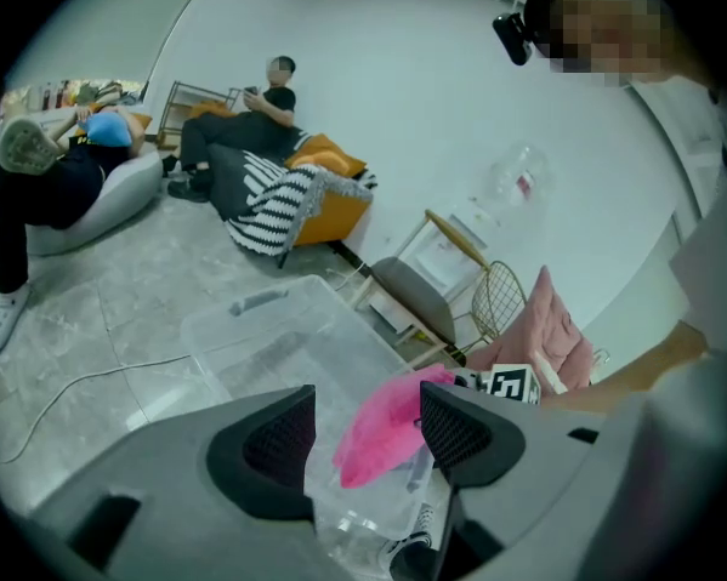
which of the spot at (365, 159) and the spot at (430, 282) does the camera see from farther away the spot at (365, 159)
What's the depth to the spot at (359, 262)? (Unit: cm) 140.1 cm
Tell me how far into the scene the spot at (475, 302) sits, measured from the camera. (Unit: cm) 96.0 cm
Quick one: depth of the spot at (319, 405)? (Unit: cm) 57.5 cm
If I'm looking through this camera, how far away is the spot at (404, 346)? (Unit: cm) 111.9 cm
